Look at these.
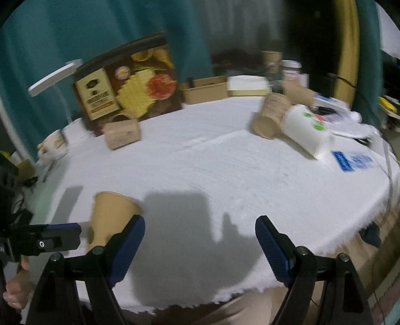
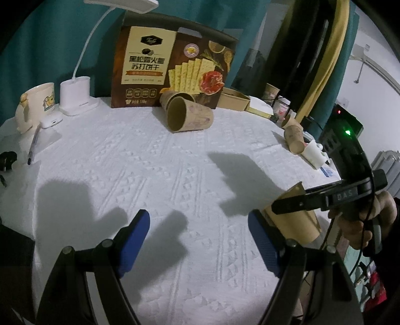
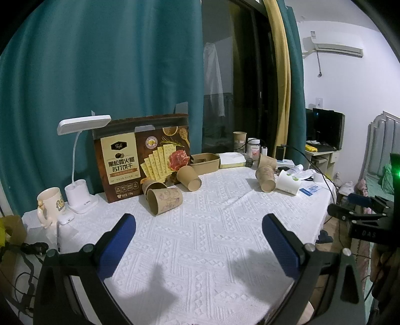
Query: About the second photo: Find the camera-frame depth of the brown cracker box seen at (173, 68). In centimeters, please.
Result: The range from the camera to the brown cracker box seen at (173, 68) is 32.6 cm.
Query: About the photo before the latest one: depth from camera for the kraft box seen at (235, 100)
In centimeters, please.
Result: The estimated depth of the kraft box seen at (235, 100) from the camera is 51.3 cm.
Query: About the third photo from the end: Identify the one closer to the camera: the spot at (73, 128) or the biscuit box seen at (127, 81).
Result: The spot at (73, 128) and the biscuit box seen at (127, 81) differ in depth, and the closer of them is the biscuit box seen at (127, 81).
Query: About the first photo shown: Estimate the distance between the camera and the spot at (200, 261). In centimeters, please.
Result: From the lens, the spot at (200, 261) is about 16.3 cm away.
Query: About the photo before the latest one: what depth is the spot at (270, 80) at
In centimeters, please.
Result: The distance between the lens and the spot at (270, 80) is 104.6 cm.
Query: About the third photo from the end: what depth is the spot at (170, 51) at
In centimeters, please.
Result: The spot at (170, 51) has a depth from the camera of 46.5 cm.
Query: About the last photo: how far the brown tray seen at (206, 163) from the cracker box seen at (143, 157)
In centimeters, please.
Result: The Euclidean distance from the brown tray seen at (206, 163) to the cracker box seen at (143, 157) measures 27.3 cm.
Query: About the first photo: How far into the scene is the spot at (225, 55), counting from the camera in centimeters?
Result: The spot at (225, 55) has a depth from the camera of 73.4 cm.
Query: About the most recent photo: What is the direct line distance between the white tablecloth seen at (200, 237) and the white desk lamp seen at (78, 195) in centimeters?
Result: distance from the white tablecloth seen at (200, 237) to the white desk lamp seen at (78, 195) is roughly 41.3 cm
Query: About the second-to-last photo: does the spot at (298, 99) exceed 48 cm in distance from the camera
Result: yes
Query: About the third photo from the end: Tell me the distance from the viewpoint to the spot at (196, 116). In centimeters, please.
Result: The spot at (196, 116) sits 44.1 cm from the camera.
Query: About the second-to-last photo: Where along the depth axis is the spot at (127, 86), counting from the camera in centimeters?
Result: Seen from the camera, the spot at (127, 86) lies at a depth of 30.7 cm.
